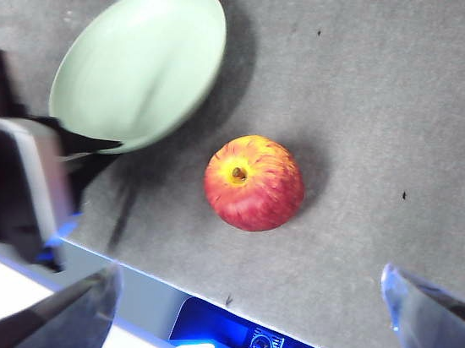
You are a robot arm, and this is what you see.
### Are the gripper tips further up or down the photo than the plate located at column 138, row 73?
The gripper tips are further down in the photo.

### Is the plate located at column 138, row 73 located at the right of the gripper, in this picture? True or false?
False

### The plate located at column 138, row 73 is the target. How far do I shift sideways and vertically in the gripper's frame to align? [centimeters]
You'd move 12.3 cm to the left and 5.3 cm up.

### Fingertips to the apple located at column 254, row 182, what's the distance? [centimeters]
13.2 cm away.

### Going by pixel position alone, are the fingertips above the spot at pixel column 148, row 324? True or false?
True.

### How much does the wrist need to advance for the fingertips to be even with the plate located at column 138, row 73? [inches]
12.3 in ahead.

